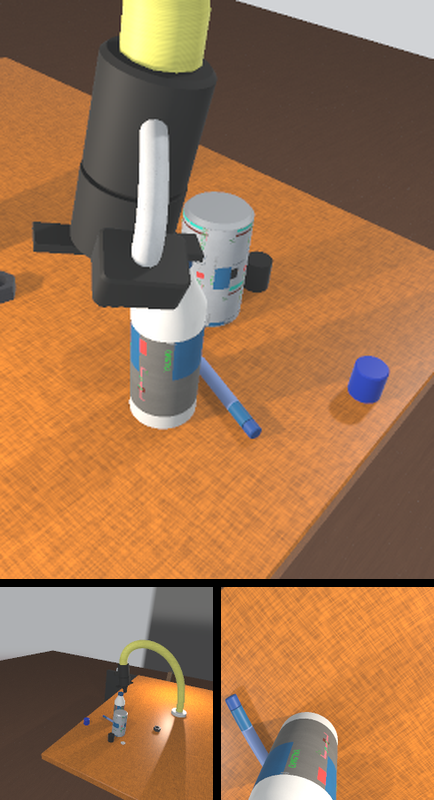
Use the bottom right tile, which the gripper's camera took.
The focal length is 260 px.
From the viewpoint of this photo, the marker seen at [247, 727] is 0.23 m away.
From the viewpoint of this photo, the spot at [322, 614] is 0.21 m away.
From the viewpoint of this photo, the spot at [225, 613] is 0.21 m away.
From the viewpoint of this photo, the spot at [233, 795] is 0.28 m away.
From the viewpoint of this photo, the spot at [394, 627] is 0.21 m away.
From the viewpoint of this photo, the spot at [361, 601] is 0.20 m away.
